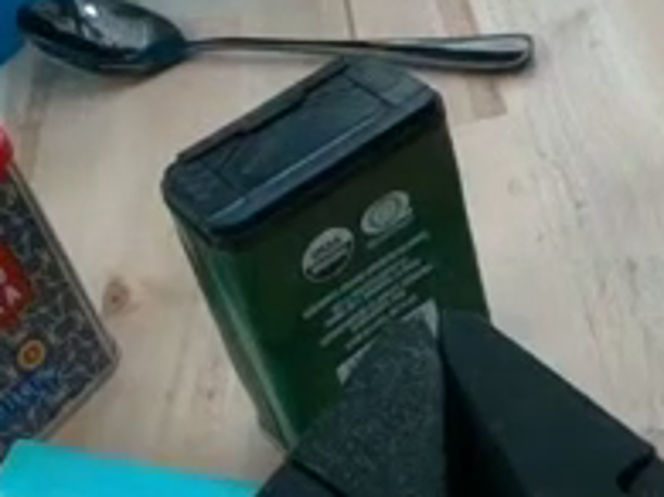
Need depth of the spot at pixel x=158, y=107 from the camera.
15.9in
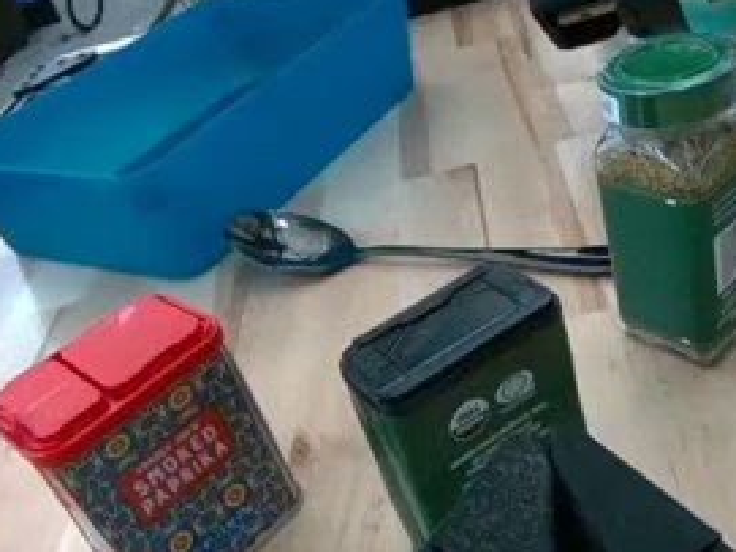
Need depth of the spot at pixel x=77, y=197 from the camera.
18.0in
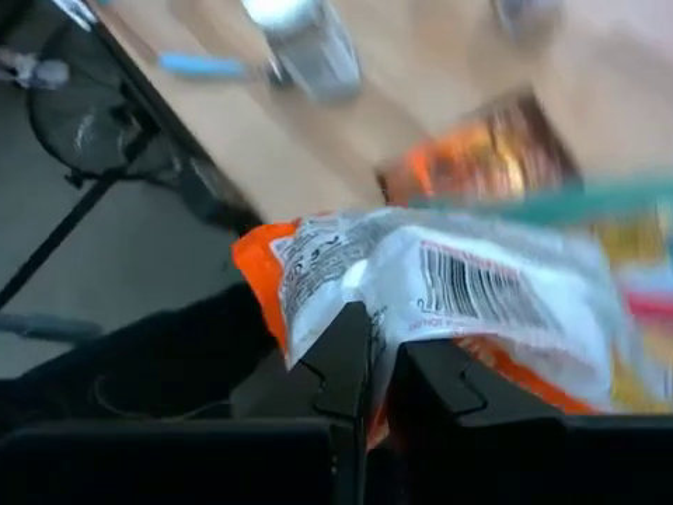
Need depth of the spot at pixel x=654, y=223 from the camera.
9.5in
